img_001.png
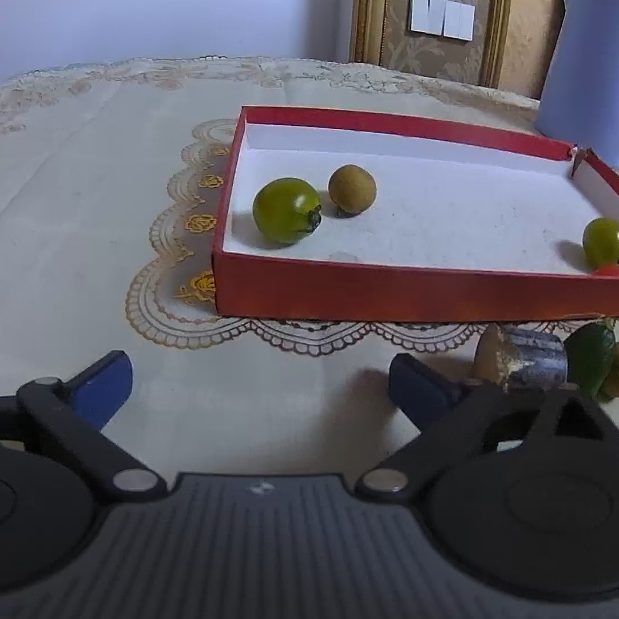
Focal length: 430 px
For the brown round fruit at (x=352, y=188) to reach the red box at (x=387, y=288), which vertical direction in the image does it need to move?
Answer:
down
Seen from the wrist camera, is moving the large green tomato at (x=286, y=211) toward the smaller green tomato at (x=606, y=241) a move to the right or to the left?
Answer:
right
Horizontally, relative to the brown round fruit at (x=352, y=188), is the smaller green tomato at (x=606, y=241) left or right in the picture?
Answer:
right
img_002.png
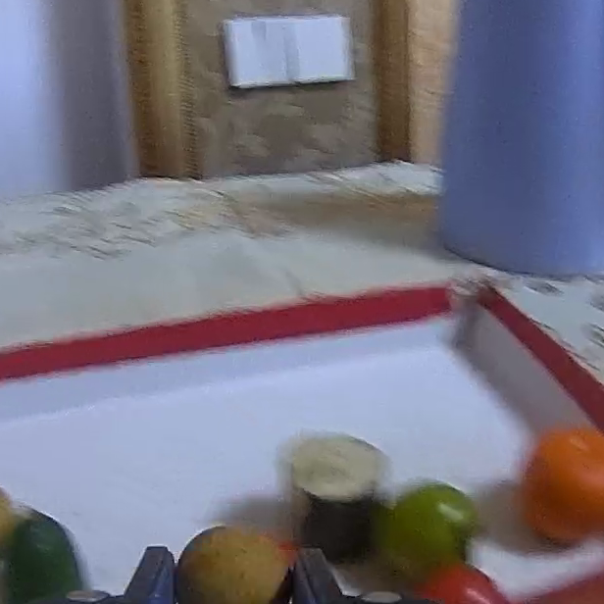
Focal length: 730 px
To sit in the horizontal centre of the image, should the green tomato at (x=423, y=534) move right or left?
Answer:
left
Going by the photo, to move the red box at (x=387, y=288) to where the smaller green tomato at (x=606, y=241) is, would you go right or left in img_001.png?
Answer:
right
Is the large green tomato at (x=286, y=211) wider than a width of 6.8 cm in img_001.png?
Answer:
No
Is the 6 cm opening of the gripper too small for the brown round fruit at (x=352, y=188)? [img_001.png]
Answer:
No
